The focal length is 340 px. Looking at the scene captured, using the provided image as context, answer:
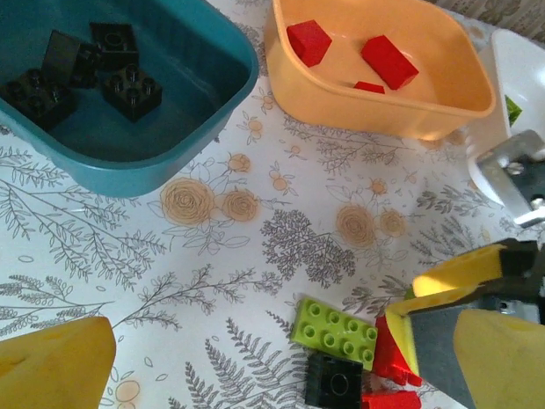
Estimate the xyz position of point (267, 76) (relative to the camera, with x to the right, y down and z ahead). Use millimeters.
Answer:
(-5, -128, 345)

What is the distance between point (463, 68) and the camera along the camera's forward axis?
0.388 m

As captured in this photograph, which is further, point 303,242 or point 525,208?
point 303,242

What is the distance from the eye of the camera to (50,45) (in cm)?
23.2

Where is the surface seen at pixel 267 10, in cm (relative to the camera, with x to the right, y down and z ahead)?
(-0.5, -22.1, 38.9)

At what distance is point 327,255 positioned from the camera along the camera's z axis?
0.928ft

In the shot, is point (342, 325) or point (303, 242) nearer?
point (342, 325)

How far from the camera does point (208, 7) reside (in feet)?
0.856

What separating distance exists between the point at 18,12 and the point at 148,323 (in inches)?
10.52

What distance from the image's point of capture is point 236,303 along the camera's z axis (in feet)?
0.793

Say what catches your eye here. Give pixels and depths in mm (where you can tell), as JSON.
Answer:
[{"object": "orange tray", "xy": [345, 104], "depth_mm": 297}, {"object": "white tray", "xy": [520, 77], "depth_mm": 478}, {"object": "teal tray", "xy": [217, 126]}]

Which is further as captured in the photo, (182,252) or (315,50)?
(315,50)

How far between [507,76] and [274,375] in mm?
511

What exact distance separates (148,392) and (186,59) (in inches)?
10.17

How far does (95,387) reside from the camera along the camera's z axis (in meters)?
0.087

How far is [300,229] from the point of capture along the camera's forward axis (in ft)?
0.935

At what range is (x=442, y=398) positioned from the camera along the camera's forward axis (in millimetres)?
264

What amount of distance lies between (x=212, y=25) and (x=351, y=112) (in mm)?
138
